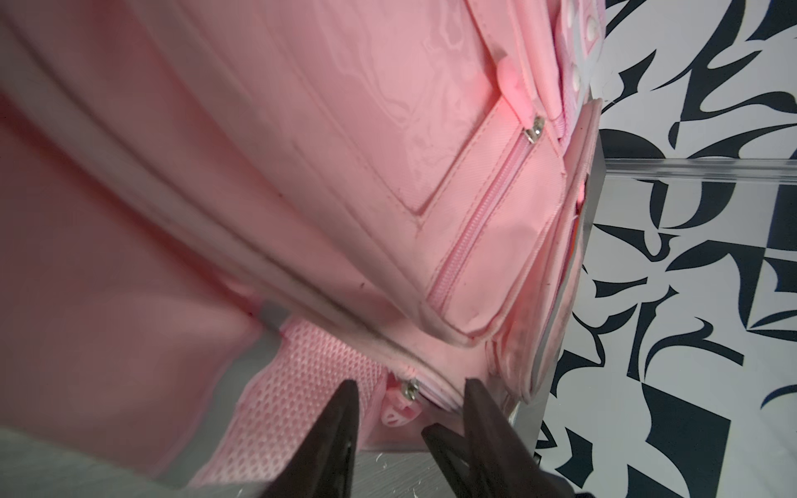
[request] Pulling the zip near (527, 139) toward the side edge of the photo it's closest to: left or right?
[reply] right
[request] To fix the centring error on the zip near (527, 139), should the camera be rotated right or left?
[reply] right
